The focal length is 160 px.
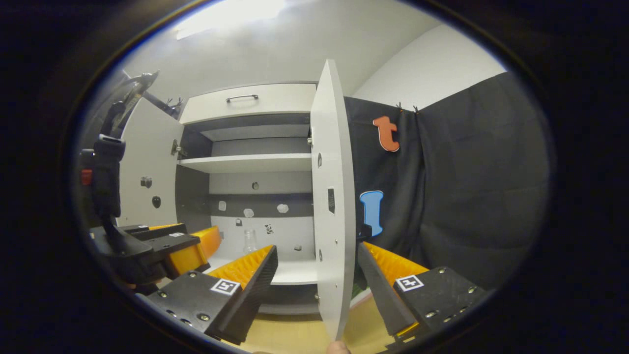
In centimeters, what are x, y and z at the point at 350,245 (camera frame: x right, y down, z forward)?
(4.8, 10.1, 19.4)

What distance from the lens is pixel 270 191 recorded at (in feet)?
2.28

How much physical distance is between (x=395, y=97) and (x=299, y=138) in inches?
50.29

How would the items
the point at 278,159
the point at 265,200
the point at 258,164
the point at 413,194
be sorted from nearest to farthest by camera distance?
the point at 278,159
the point at 258,164
the point at 265,200
the point at 413,194

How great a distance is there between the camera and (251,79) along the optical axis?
1453 mm

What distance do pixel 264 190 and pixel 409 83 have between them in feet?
5.31

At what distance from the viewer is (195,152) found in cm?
50.8

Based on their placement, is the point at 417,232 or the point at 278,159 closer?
the point at 278,159

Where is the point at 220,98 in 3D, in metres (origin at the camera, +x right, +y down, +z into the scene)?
(-0.346, -0.342, 0.426)

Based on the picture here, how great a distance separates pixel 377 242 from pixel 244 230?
0.79 metres

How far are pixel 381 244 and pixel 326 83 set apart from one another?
1.02m

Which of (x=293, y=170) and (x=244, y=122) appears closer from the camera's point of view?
(x=244, y=122)

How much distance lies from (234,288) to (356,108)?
110.6cm

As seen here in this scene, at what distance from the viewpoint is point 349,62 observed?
1371 mm

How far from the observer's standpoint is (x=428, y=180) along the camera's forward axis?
89.0cm

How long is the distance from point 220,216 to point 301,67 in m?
1.85

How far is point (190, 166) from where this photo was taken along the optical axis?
1.513 feet

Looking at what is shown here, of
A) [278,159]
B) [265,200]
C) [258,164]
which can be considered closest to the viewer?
[278,159]

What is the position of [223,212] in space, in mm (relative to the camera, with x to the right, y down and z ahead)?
(-434, 172, 639)

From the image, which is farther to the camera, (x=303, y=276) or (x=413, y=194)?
(x=413, y=194)

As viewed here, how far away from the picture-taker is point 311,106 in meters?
0.45

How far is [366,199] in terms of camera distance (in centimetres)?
88.5

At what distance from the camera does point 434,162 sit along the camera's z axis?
0.84m
